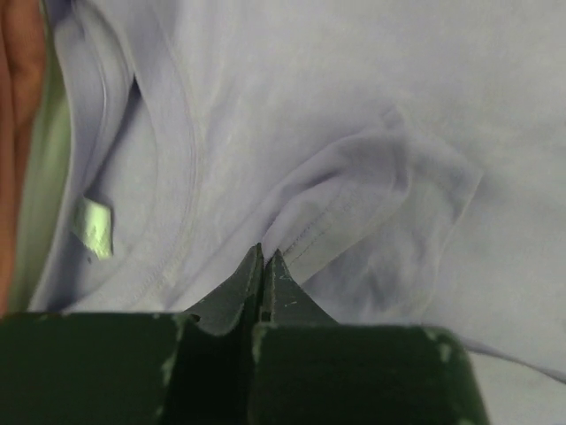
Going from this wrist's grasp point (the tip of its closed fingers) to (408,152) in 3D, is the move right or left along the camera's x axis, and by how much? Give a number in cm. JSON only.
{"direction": "right", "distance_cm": 7.1}

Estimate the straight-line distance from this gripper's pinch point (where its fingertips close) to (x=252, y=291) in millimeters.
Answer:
54

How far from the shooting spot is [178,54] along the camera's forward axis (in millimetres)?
170

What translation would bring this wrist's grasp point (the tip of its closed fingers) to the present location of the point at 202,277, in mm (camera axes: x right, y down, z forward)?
(-39, 18, 47)

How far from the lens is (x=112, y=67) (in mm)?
163

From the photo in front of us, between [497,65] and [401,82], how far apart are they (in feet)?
0.163

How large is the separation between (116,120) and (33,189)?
0.163ft

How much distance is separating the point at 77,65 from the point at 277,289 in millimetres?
141

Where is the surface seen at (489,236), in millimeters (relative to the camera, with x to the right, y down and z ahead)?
(118, 13, 195)

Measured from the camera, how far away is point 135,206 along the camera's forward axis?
0.187 m

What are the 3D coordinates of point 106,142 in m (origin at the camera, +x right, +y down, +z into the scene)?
(-0.089, -0.037, 0.175)

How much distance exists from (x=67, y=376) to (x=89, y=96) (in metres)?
0.167

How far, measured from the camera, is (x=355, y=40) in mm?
171

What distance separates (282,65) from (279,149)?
4.1cm

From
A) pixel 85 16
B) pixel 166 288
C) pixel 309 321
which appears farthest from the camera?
pixel 166 288

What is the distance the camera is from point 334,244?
0.184 metres

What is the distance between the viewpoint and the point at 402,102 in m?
0.178

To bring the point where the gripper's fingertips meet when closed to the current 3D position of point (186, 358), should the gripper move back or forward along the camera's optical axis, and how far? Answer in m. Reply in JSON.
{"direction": "back", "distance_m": 0.110}

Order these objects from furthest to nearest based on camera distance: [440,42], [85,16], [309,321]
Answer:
[440,42] > [85,16] > [309,321]

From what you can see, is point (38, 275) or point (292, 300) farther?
point (38, 275)

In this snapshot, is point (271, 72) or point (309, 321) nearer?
point (309, 321)

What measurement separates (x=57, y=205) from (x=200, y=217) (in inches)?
2.75

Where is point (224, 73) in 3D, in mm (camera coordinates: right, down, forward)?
(-29, -70, 173)

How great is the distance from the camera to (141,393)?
0.096ft

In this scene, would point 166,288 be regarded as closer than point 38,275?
No

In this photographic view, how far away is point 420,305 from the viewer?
20.2 cm

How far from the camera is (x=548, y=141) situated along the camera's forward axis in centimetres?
18.4
